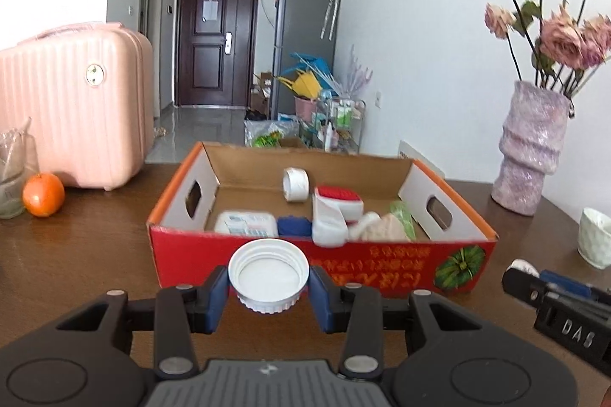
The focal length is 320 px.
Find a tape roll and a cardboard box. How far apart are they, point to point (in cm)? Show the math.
Tape roll: pixel (296, 181), depth ≈ 41.9 cm
Cardboard box: pixel (218, 177), depth ≈ 45.9 cm
Offset in the image plane ≈ 11.0 cm
Depth offset = 45.9 − 41.9 = 4.0 cm
Straight-line distance = √(offset in the image plane² + depth offset²) = √(11.0² + 4.0²) = 11.7 cm
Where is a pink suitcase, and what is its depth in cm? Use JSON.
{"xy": [81, 82], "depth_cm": 34.3}
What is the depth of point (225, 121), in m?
3.839
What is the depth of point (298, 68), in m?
2.531
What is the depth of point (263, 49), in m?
4.189
